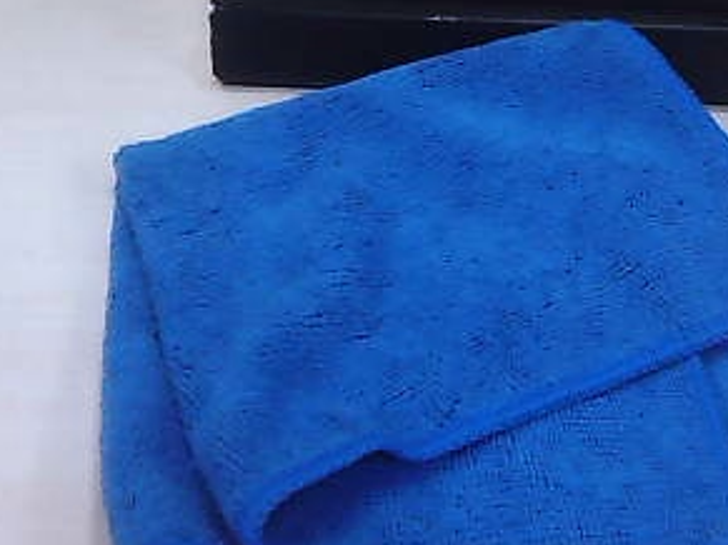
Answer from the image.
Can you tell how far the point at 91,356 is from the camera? 28.7 centimeters.
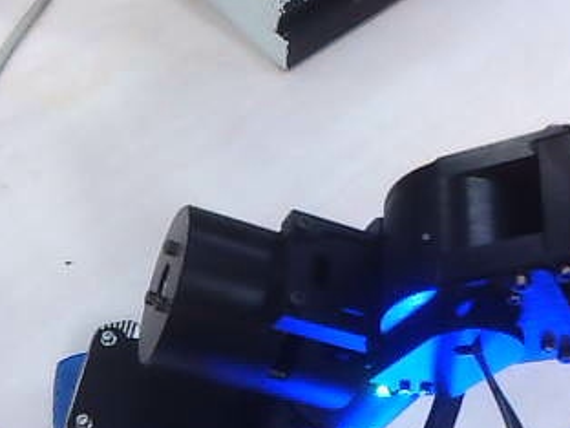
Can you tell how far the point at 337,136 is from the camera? 61.5 centimeters.
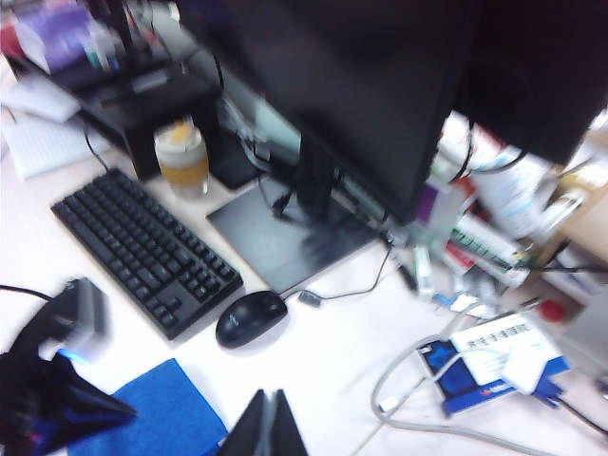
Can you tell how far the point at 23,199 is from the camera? 80.8 centimeters.
